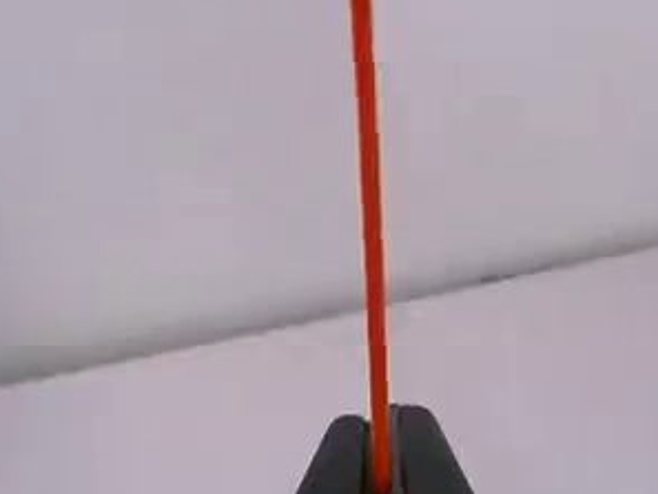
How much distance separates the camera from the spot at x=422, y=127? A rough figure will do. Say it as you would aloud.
sixty-one centimetres
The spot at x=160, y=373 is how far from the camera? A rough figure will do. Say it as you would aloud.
fifty-six centimetres
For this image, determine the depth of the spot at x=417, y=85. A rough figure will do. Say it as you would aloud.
fifty-eight centimetres
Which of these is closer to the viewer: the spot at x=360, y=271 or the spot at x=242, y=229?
the spot at x=242, y=229
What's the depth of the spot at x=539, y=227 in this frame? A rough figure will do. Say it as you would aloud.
seventy-six centimetres
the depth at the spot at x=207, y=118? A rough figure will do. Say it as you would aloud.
fifty-one centimetres
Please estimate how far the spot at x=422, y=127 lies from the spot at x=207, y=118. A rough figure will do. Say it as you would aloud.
seventeen centimetres
